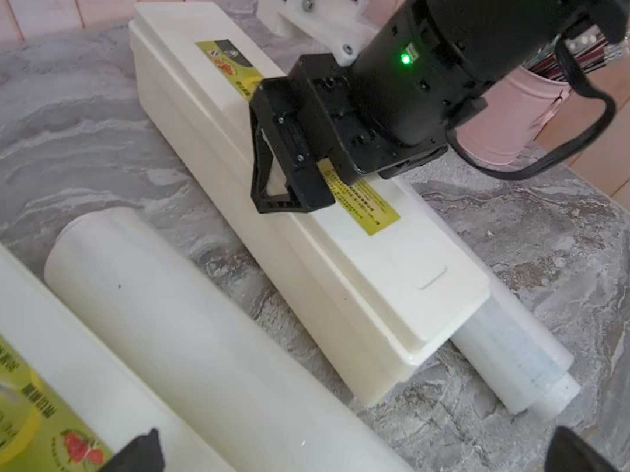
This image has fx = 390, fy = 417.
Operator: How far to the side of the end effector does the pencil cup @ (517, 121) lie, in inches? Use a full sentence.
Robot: The TCP must translate sideways to align with the pencil cup @ (517, 121), by 7.3 inches right.
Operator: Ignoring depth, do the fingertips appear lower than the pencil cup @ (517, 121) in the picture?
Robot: Yes.
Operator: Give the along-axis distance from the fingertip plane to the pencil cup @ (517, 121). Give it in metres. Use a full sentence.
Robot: Depth-wise, along the approach, the pencil cup @ (517, 121) lies in front of the fingers by 0.377 metres.
